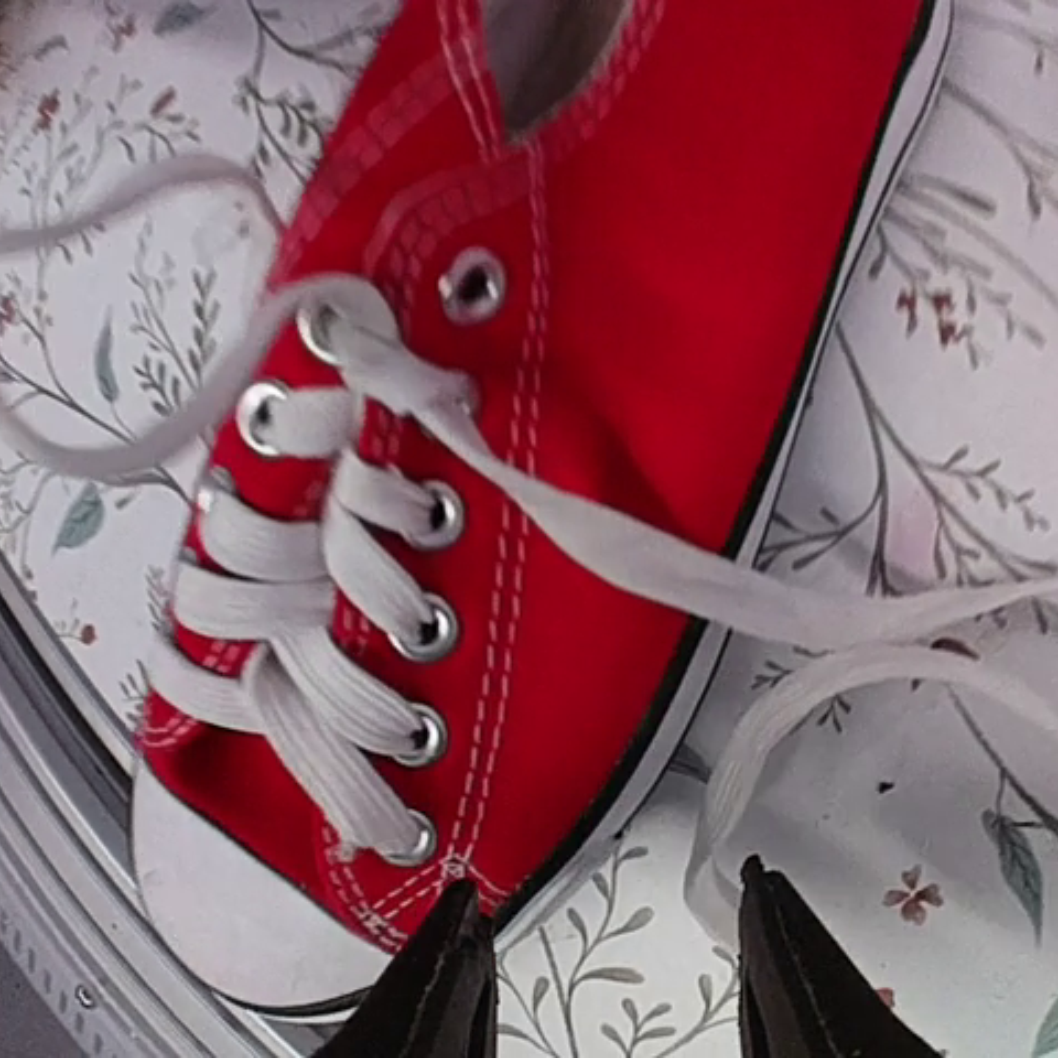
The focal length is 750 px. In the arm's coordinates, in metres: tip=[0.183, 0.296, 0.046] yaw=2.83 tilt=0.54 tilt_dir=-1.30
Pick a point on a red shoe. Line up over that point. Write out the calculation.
Red shoe: at (585, 303)
Going straight down, the gripper lands at: (677, 812)
Gap right in the image ≈ -0.002 m
Gap up in the image ≈ 0.081 m
Image right, in the arm's axes = (cos(yaw), sin(yaw)) = (cos(2.83), sin(2.83)) = (-0.952, 0.307)
Image up, in the arm's axes = (-sin(yaw), cos(yaw)) = (-0.307, -0.952)
Move = gap right × image right + gap up × image up = -0.002 × (-0.952, 0.307) + 0.081 × (-0.307, -0.952) = (-0.023, -0.078) m
Goal = tip + move = (0.183, 0.296) + (-0.023, -0.078) = (0.160, 0.218) m
Distance to move = √((-0.023)² + (-0.078)²) = 0.081 m
Lined up before moving (within 0.02 m)? 0.081 ≥ 0.02, so no
